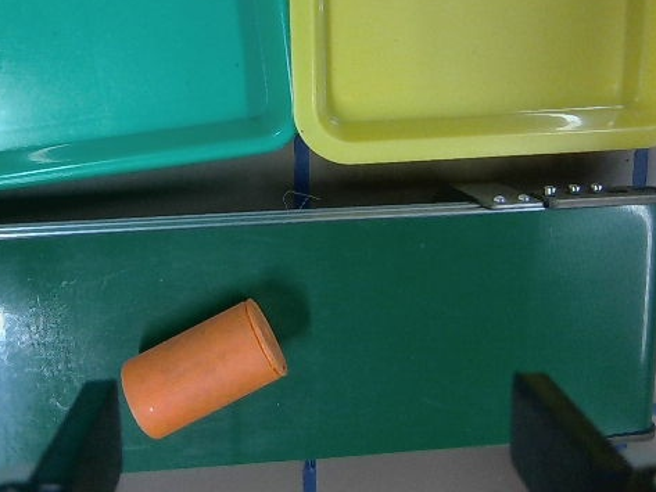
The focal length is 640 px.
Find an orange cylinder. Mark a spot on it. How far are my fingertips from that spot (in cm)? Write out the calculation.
Where the fingertips would meet: at (312, 396), depth ≈ 16.0 cm
Orange cylinder: at (228, 356), depth ≈ 34.8 cm
Forward = object depth - fingertip depth = 34.8 - 16.0 = 18.8 cm
Right of the fingertips ≈ -3.3 cm
Down from the fingertips ≈ 5.0 cm
Total distance = √(forward² + right² + down²) = √(18.8² + (-3.3)² + 5.0²) = 19.7 cm
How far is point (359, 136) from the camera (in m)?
0.41
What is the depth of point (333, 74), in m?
0.42
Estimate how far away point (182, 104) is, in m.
0.41
